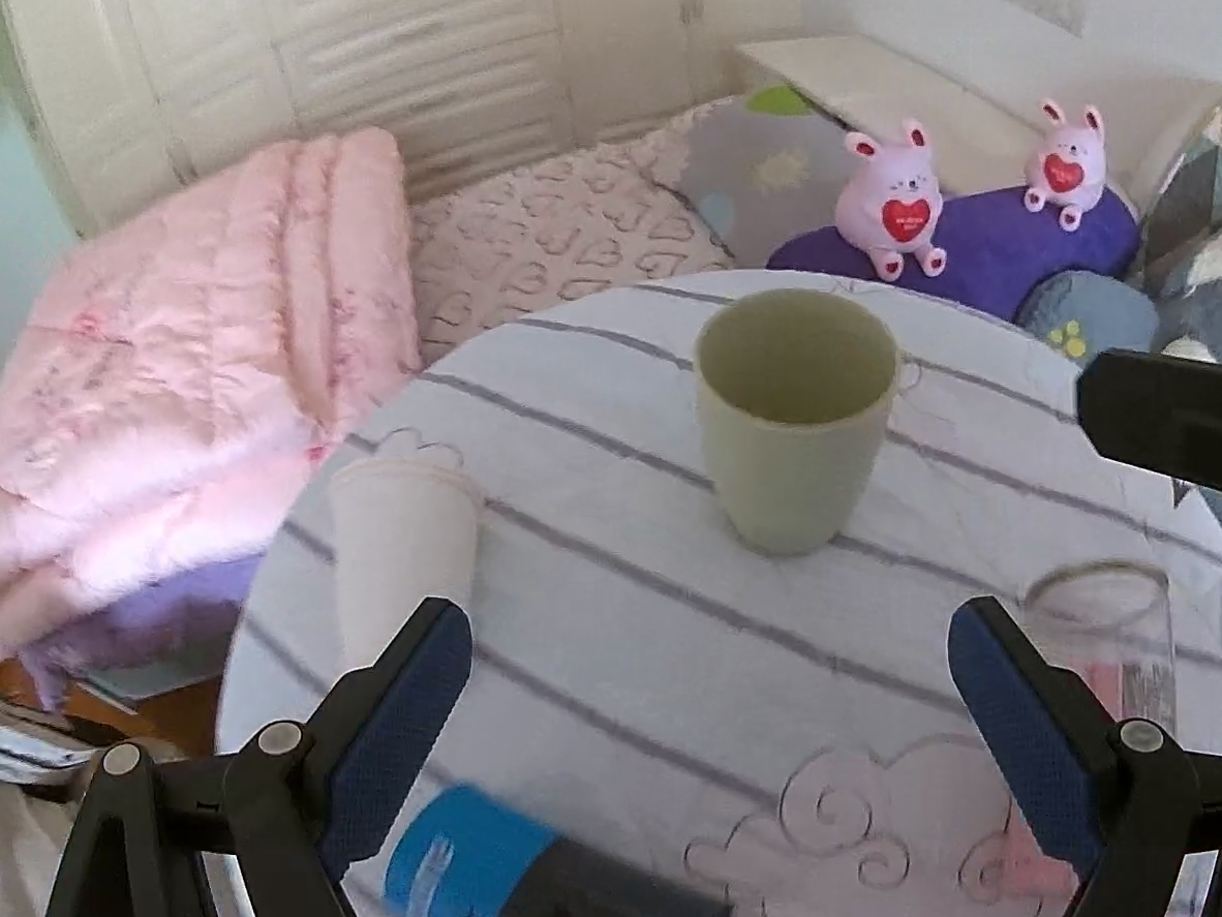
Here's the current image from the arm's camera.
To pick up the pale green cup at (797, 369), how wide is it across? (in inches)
2.6 in.
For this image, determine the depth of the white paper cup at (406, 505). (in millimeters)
232 mm.
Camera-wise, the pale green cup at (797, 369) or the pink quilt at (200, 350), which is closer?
The pale green cup.
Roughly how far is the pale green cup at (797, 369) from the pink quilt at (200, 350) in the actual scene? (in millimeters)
806 mm.
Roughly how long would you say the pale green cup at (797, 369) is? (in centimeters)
11.2 cm.
